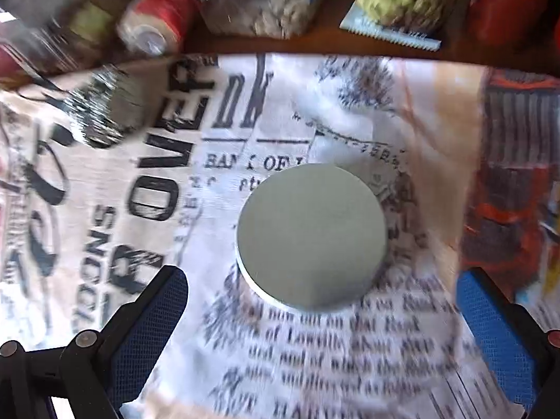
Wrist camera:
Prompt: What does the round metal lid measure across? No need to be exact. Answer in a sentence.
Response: That'd be about 65 millimetres.

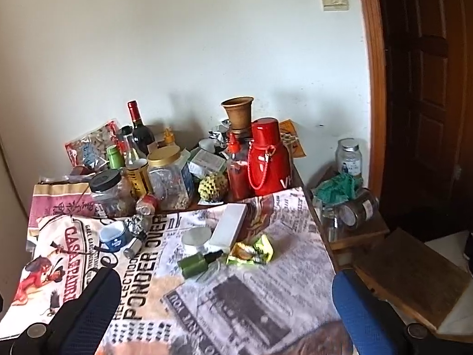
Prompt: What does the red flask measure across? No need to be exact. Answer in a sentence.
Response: That'd be about 96 millimetres.

